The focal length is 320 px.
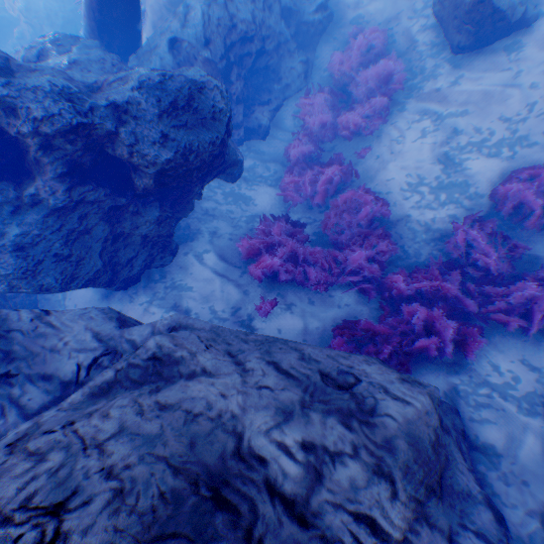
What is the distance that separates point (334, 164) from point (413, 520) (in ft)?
25.0

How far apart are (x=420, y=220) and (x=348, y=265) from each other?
84.0 inches

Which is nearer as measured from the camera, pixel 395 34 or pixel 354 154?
pixel 354 154

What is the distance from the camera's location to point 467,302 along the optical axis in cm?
572

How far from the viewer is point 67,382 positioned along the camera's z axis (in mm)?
3468

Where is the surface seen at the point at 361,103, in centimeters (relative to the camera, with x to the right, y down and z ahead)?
(240, -455, 870)

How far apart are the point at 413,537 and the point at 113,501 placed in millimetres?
2421

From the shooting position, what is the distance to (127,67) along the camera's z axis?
7.38m

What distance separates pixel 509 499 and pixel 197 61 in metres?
10.3

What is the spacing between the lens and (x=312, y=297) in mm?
6293

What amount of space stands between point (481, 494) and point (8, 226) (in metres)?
7.70

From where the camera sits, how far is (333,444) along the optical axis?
235 cm

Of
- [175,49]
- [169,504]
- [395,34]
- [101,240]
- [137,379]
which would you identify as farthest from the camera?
[395,34]

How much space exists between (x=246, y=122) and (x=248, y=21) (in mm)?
2474

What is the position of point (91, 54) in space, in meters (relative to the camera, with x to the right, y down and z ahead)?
(-4.13, -4.95, 7.16)

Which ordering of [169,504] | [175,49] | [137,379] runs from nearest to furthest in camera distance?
[169,504] → [137,379] → [175,49]

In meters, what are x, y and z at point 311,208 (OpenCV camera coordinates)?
(1.03, -1.66, 8.39)

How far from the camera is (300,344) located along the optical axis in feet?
12.6

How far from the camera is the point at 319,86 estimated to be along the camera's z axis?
954cm

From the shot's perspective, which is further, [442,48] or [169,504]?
[442,48]

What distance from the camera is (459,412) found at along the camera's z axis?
4615 mm

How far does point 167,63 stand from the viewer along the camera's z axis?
8100mm

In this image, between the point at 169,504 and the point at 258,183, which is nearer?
the point at 169,504
